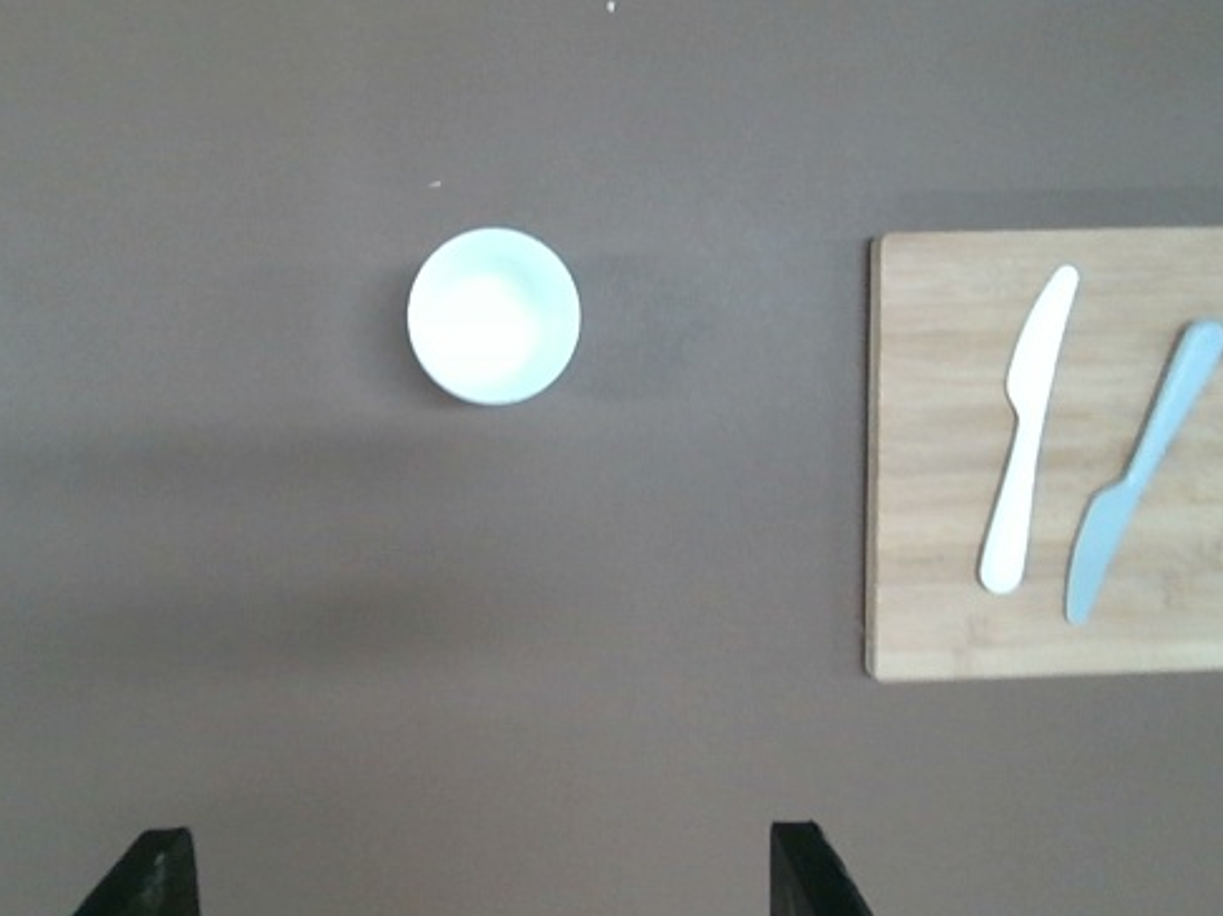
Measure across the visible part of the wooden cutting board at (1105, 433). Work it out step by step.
Real size ≈ 23.7 cm
Opposite edges: (1105, 230), (1105, 670)
Apparent size = 670 - 230 = 440 px
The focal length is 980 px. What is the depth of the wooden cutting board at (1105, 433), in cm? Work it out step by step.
Depth = focal length * real size / apparent size = 980 * 23.7 / 440 = 52.8 cm
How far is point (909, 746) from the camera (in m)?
0.547
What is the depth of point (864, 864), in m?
0.554
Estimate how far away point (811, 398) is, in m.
0.522
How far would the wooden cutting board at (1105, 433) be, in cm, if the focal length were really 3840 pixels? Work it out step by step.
Depth = focal length * real size / apparent size = 3840 * 23.7 / 440 = 206.8 cm
